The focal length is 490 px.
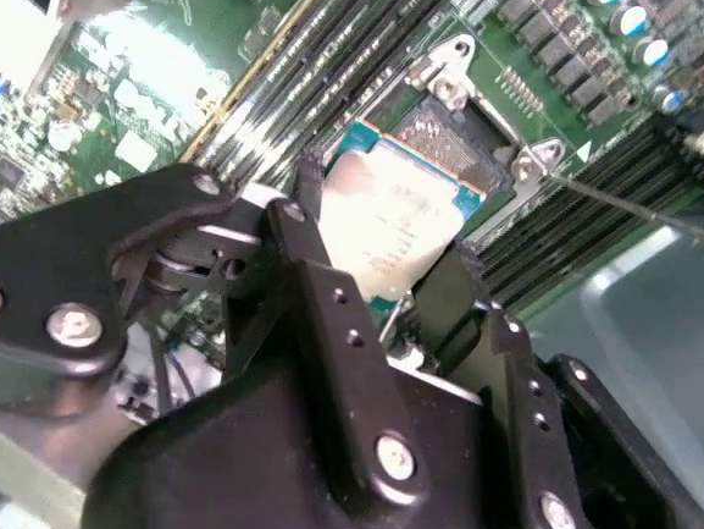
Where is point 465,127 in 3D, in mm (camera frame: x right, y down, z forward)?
(44, -53, 187)

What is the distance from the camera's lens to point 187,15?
6.56 inches

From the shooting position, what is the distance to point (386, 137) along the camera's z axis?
13.5 centimetres

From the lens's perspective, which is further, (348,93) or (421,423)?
(348,93)

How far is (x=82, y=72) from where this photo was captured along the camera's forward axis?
0.581 feet

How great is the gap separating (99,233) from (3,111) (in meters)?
0.157

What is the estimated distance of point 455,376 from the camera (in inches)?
4.60

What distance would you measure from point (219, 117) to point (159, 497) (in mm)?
159

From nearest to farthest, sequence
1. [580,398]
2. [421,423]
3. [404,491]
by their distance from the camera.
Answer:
[404,491], [421,423], [580,398]

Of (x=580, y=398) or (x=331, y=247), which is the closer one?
(x=580, y=398)

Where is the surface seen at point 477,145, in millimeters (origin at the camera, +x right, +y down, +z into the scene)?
(49, -47, 191)

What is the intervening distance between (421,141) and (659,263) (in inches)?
4.54

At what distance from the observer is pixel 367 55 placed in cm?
17.3

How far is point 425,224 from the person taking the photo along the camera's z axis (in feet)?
0.471

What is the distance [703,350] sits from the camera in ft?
0.562

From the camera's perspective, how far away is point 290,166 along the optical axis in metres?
0.195

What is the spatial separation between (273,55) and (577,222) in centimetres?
14.3

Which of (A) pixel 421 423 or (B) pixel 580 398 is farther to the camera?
(B) pixel 580 398

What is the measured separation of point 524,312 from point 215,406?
0.653 feet

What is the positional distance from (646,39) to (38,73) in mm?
219

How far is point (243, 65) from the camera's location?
17.6cm

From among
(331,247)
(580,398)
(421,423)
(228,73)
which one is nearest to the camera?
(421,423)

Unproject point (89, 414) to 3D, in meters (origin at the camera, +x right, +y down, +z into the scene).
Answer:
(-0.034, 0.019, 0.062)
